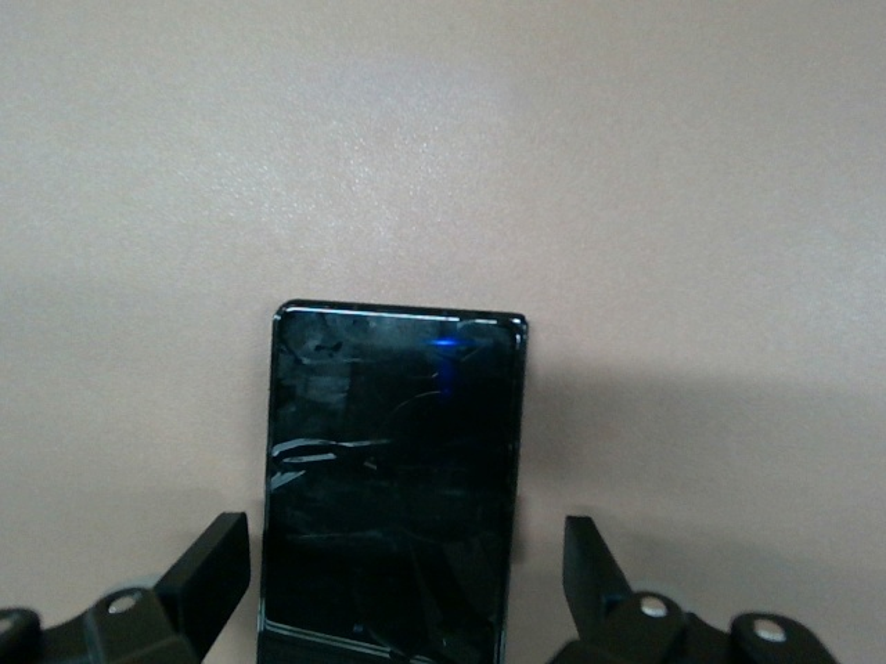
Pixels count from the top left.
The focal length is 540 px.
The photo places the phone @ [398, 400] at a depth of 149 millimetres.
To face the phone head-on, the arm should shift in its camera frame up.
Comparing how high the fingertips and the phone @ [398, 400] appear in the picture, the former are lower.
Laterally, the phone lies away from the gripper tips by 3 millimetres left.
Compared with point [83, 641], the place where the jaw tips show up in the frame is higher.
